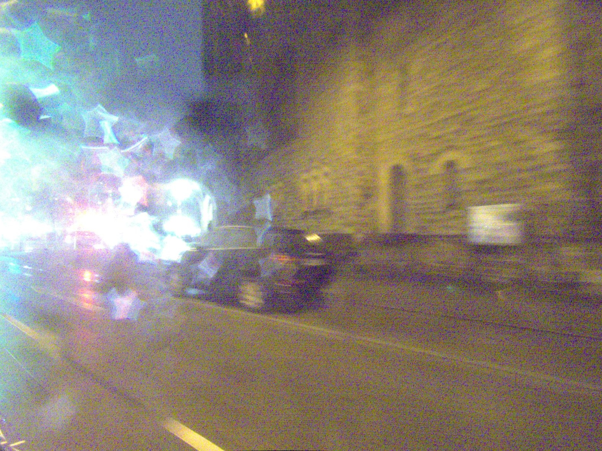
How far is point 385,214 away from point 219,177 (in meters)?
17.0

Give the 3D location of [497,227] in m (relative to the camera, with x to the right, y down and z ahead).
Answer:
(4.88, 0.05, 9.55)

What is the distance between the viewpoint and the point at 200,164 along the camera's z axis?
2745 cm

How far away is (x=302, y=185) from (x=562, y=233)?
11.6 m

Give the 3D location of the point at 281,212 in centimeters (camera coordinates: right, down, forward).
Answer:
(-111, -70, 2132)

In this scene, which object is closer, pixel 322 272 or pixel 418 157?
pixel 322 272

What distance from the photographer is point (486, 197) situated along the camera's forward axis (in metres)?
10.2

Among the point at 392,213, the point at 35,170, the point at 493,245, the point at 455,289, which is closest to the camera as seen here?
the point at 455,289

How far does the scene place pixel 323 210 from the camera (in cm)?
1632

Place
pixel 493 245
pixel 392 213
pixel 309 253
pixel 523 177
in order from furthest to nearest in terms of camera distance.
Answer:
pixel 392 213 > pixel 493 245 > pixel 523 177 > pixel 309 253

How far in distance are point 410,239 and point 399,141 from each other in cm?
351

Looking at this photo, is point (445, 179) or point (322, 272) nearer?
point (322, 272)

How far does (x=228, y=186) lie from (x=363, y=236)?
1649 cm

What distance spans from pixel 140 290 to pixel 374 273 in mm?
7693

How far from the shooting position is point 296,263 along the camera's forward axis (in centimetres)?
667

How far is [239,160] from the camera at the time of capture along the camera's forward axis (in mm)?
28313

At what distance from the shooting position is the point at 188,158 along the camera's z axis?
1062 inches

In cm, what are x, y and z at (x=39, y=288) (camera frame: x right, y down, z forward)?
(-729, 170, 1016)

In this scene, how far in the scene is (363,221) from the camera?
1423 cm

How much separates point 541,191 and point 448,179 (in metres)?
3.06

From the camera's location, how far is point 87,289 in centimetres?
987

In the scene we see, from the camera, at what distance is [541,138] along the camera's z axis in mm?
8918

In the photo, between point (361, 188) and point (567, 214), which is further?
point (361, 188)
